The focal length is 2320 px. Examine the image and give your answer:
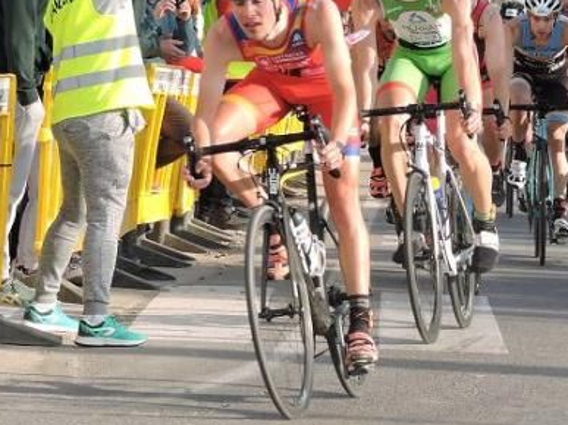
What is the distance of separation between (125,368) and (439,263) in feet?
6.31

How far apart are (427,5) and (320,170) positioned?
277 centimetres

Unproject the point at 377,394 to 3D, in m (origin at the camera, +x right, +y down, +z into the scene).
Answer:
(0.39, 0.75, 9.55)

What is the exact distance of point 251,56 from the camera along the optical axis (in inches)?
376

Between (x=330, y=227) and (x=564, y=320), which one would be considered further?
(x=564, y=320)

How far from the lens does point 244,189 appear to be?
921 centimetres

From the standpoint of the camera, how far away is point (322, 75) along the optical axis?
381 inches

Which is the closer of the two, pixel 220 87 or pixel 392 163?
pixel 220 87

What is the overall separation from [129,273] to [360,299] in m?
4.39

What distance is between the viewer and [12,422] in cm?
857

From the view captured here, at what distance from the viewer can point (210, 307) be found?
12.4m

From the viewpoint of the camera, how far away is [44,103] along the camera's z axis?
39.9 feet

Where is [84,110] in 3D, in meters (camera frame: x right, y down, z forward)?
(-0.88, -0.45, 10.32)

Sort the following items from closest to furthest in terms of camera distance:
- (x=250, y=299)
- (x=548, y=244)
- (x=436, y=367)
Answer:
(x=250, y=299), (x=436, y=367), (x=548, y=244)

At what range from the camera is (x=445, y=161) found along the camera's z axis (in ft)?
38.6

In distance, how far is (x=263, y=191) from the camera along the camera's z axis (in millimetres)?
9307

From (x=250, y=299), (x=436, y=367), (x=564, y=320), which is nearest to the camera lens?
(x=250, y=299)

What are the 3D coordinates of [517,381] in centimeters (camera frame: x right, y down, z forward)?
(101, 74, 1006)

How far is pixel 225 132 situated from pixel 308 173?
38 centimetres

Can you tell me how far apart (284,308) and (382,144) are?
8.02 feet

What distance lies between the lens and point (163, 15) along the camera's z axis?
16.0 metres

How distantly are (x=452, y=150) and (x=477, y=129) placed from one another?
3.26 feet

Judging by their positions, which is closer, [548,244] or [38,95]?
[38,95]
